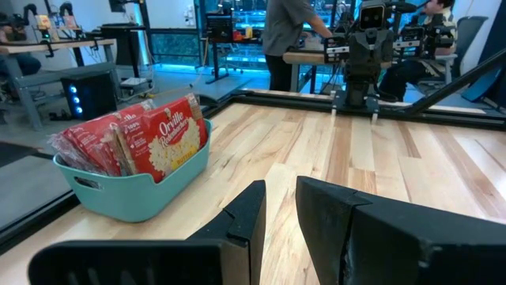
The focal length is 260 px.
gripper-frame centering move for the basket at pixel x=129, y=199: left by 15.9 centimetres; down by 10.6 centimetres
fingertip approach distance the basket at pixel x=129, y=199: 16.3 centimetres
